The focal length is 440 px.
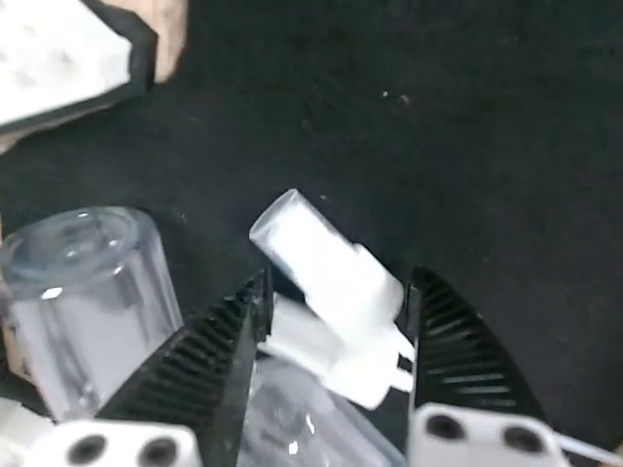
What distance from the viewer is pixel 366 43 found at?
10.5cm

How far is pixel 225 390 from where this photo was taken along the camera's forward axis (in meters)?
0.092

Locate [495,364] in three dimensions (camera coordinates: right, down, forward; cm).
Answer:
(4.0, 2.9, 9.4)

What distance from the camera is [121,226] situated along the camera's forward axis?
0.131 meters

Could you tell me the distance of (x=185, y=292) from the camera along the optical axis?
0.147m

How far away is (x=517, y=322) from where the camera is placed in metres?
0.141

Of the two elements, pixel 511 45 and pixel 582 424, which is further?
pixel 582 424

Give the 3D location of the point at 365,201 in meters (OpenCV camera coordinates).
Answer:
(0.017, -0.007, 0.125)

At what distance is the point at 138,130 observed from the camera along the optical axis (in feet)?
0.392

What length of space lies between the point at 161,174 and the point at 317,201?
0.148 feet

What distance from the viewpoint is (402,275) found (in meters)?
0.137

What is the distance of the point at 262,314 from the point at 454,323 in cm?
5.1

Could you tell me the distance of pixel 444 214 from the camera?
0.124 m

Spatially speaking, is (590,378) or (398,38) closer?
(398,38)

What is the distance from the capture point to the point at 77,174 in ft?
0.420

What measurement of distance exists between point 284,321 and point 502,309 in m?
0.068

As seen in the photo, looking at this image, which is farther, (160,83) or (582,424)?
(582,424)

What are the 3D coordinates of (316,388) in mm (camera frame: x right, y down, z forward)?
(4, 56, 154)

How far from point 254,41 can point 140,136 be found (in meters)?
0.041
